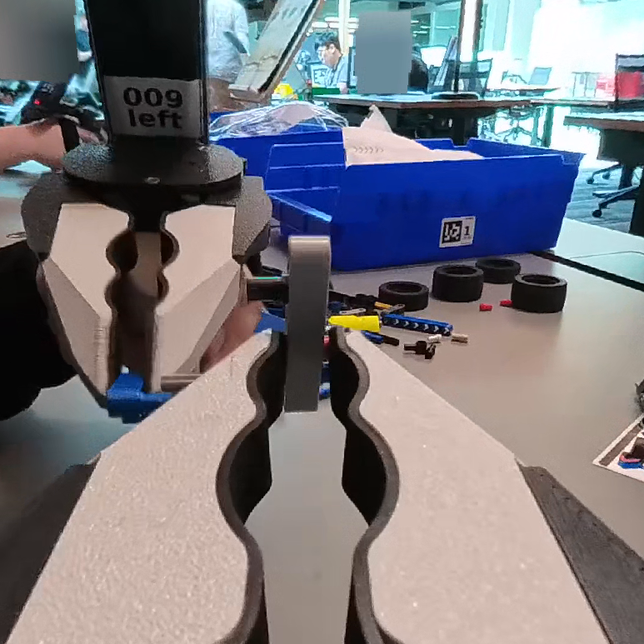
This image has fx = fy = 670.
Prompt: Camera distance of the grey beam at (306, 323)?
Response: I'd estimate 0.134 m.

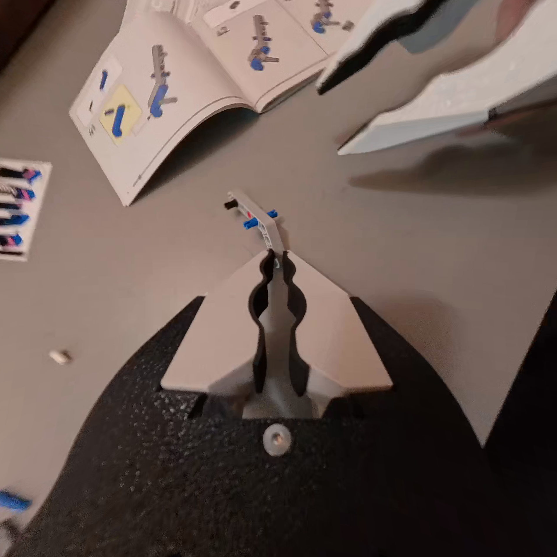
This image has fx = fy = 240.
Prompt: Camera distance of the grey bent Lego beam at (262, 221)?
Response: I'd estimate 0.147 m.

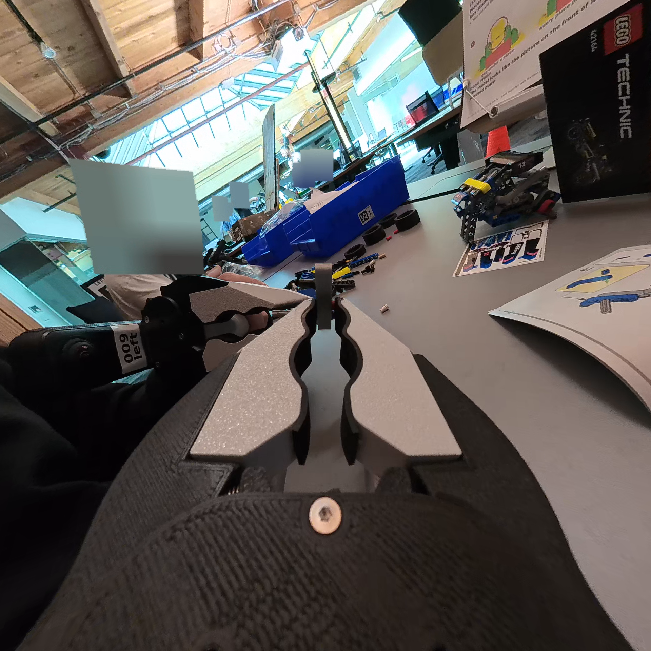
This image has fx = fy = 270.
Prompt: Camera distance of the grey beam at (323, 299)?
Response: I'd estimate 0.135 m.

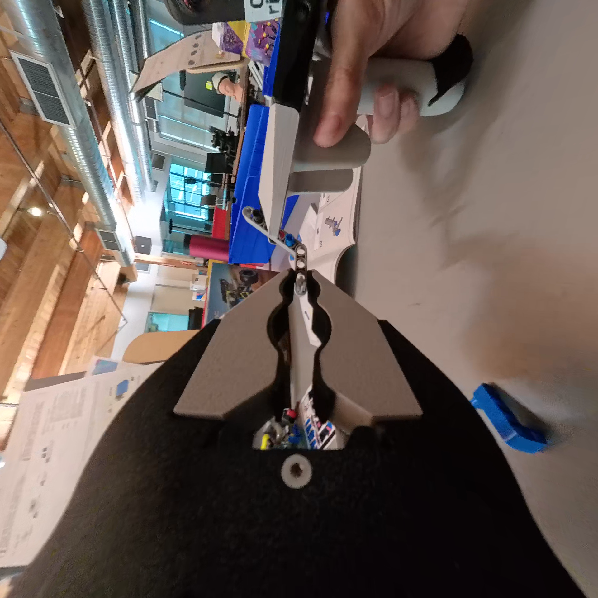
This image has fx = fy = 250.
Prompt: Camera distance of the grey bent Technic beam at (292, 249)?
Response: I'd estimate 0.158 m.

